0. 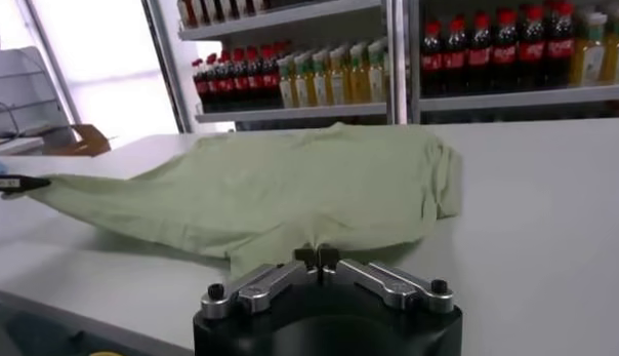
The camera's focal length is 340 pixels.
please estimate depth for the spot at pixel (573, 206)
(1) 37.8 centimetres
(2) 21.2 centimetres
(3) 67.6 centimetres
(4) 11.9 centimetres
(1) 37.8 centimetres
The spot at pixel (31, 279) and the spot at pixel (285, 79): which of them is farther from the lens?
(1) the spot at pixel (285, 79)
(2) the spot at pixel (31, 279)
(1) the spot at pixel (285, 79)
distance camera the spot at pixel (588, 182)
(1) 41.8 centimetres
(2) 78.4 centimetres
(1) 41.8 centimetres
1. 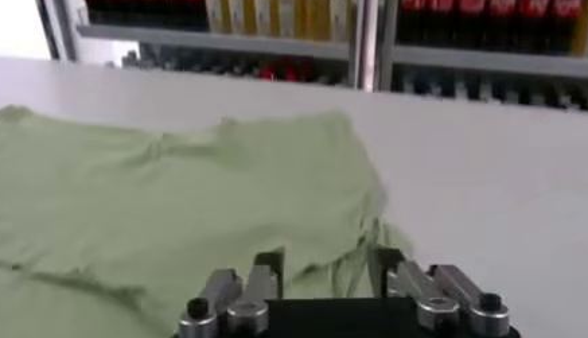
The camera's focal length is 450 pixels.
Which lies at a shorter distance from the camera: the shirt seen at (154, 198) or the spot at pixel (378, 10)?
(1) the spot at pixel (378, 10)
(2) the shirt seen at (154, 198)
(2) the shirt seen at (154, 198)
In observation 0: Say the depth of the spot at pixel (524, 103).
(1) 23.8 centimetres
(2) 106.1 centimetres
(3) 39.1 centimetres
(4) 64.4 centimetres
(2) 106.1 centimetres
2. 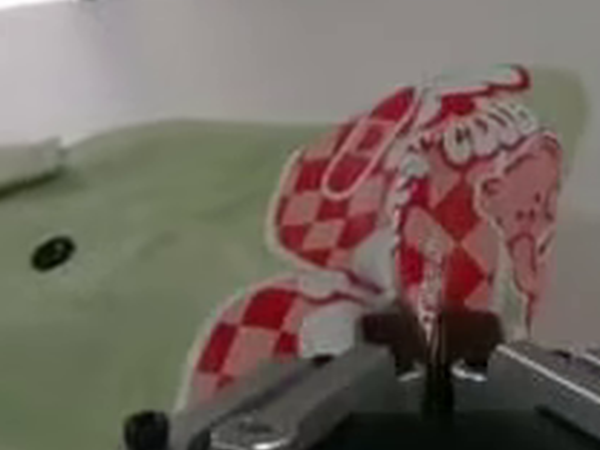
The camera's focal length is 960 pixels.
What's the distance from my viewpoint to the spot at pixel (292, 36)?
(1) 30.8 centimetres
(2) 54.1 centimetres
(2) 54.1 centimetres
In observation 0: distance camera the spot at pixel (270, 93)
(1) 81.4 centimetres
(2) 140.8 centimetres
(2) 140.8 centimetres
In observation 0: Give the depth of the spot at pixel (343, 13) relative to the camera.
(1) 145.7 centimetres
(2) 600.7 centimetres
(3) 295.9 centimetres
(1) 145.7 centimetres
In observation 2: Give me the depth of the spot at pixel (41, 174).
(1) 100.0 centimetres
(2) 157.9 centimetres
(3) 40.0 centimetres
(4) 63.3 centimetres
(3) 40.0 centimetres
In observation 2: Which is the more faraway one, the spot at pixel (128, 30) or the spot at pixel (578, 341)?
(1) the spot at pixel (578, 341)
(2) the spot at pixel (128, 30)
(2) the spot at pixel (128, 30)
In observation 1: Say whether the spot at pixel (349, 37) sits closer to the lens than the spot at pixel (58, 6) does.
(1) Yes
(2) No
(1) Yes
